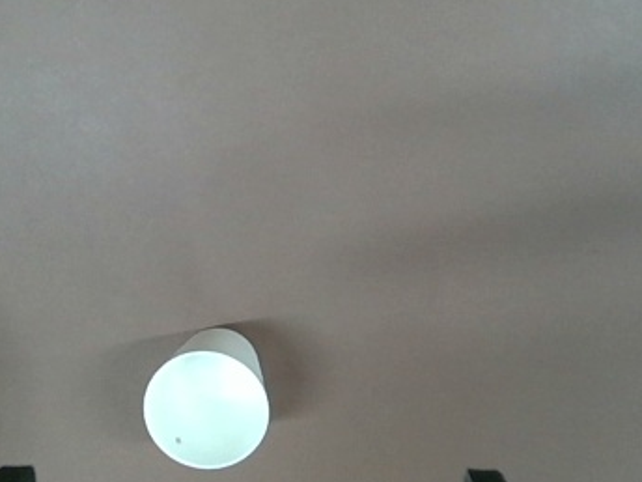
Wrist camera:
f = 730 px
(1) Could you tell me how far apart point x=387, y=131 and point x=101, y=92 really are in cm? A rough figure will do. Just the number.
Solution: 20
(2) What's the camera depth reading for point x=316, y=94 in cm? A rough figure will do. Just the number.
Solution: 49
(3) Tell me the distance from the viewpoint to point x=101, y=92. I need it in cm. A rough figure will do. Just the number.
Solution: 48
(4) how far point x=223, y=98 from point x=163, y=380
I need it in cm. A rough figure will do. Just the number.
Solution: 19
(5) does point x=223, y=98 sit further than 20 centimeters away from the lens
Solution: Yes.
(6) Estimate the real-world distance between point x=239, y=352 and point x=316, y=94. I need it in cm. A rough figure will do. Just the number.
Solution: 18
(7) Depth check: which is nearer the camera, point x=163, y=380 or point x=387, y=131?
Solution: point x=163, y=380
(8) Distance of point x=62, y=172 from the lens in cm? A rough figure will do. Just the number.
Solution: 49
